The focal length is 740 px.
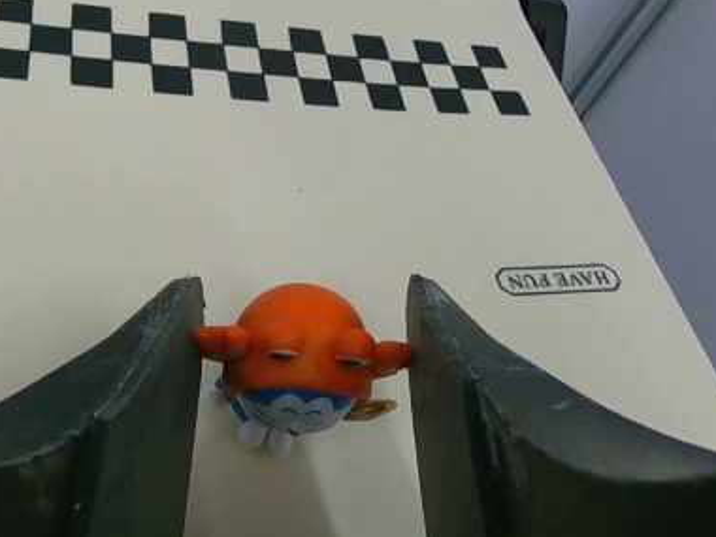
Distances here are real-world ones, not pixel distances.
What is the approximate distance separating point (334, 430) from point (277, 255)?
0.167 feet

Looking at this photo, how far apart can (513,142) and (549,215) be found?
0.03 metres

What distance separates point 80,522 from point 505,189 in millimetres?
196

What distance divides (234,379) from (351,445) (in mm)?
48

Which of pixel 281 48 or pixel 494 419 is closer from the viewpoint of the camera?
pixel 494 419

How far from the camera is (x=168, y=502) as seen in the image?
0.364 ft

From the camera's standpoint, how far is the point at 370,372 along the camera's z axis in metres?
0.14

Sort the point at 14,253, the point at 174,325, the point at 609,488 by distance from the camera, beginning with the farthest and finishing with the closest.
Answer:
1. the point at 14,253
2. the point at 174,325
3. the point at 609,488

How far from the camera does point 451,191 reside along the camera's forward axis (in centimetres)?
23.6

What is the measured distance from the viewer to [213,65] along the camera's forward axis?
23.3cm

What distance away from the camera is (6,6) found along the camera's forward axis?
0.706ft

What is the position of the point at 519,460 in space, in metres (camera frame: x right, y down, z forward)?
(0.015, 0.018, 0.072)

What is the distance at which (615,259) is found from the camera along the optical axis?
0.786ft

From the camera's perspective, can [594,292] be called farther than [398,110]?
No

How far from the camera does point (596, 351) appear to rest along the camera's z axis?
21.6 cm

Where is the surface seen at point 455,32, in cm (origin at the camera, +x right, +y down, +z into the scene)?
(3.7, -9.1, 28.2)

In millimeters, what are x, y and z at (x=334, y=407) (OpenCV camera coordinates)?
(-5, 25, 138)

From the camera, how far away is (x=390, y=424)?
0.18 metres

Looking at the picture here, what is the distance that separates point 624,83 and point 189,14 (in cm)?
62.1

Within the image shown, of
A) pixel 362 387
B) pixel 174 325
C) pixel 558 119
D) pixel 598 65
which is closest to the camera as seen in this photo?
pixel 174 325

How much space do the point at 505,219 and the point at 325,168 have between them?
6.0cm

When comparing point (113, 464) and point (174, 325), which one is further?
point (174, 325)

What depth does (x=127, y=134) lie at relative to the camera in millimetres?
205
